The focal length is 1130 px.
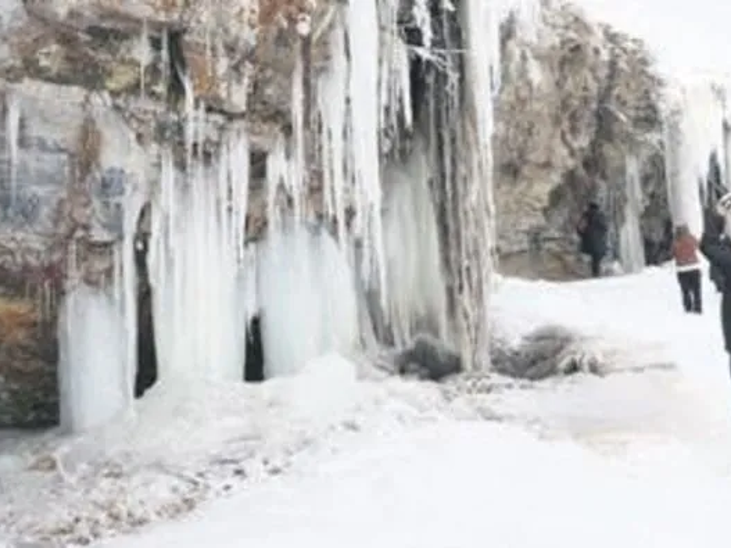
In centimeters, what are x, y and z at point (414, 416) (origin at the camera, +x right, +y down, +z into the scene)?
(34, 101, 801)

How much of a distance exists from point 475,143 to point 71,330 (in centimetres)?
409

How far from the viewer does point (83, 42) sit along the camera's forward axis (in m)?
7.56

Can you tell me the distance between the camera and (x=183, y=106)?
815 centimetres

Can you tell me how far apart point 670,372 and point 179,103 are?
472 centimetres

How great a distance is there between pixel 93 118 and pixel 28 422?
2913mm

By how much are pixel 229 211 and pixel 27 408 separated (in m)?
2.51

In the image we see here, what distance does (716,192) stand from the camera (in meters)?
20.0

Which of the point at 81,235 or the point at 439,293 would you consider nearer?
the point at 81,235

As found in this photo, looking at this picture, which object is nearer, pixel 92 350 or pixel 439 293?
pixel 92 350

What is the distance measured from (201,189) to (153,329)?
1194 millimetres

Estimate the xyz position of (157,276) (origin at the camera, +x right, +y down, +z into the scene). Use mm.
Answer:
(-1536, 20, 8416)

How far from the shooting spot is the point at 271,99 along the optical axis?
865cm

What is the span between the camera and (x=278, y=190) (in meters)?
9.20

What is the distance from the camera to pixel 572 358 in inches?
420

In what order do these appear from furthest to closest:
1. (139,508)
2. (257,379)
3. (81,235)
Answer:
(257,379) > (81,235) > (139,508)

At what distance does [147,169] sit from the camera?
827 cm

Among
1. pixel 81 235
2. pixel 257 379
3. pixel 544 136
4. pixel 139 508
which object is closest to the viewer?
pixel 139 508

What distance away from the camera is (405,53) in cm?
981

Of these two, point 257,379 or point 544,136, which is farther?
point 544,136

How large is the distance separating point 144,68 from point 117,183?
2.82 feet

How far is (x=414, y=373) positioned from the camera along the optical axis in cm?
1039

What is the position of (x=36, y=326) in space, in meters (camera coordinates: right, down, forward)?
(-2.54, 0.41, 8.83)
